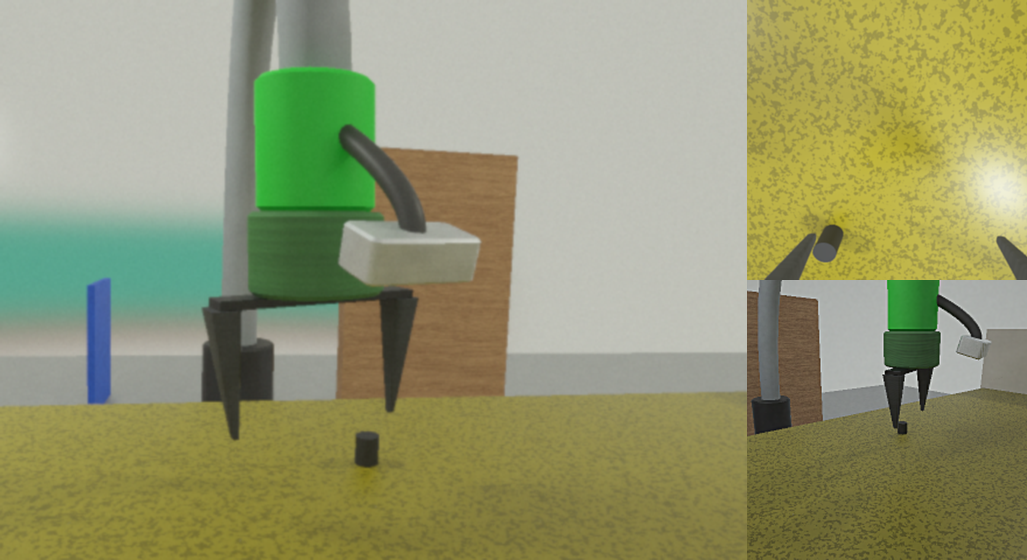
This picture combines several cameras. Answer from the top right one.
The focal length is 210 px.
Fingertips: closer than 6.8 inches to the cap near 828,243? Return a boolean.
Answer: True
